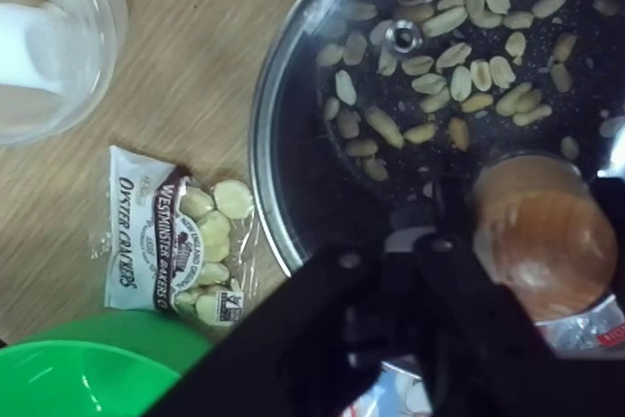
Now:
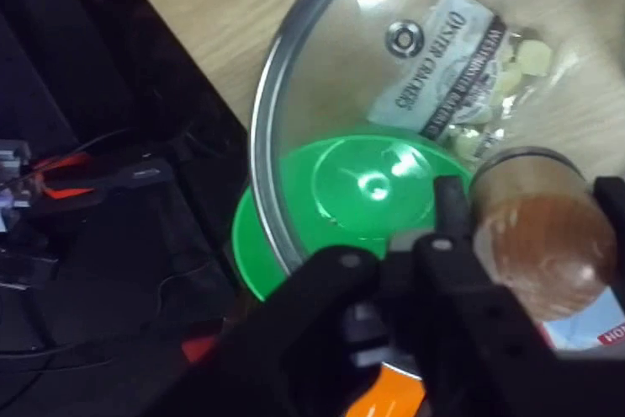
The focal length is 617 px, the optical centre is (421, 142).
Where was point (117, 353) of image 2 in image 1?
out of view
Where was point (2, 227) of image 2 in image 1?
out of view
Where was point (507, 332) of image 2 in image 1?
on the gripper
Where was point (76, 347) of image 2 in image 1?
out of view
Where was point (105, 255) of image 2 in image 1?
out of view
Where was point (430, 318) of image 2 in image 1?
on the gripper
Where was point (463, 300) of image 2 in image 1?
on the gripper
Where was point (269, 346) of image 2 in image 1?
on the gripper
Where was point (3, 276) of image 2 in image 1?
out of view
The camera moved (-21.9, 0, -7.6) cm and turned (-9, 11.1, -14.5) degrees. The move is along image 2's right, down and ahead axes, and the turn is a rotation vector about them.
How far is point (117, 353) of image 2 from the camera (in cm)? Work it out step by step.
Match in image 1: out of view, so can't triangulate
Depth by eye ≈ 54.8 cm
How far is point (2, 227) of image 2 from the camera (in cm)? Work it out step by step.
Match in image 1: out of view, so can't triangulate
Depth by eye ≈ 40.2 cm
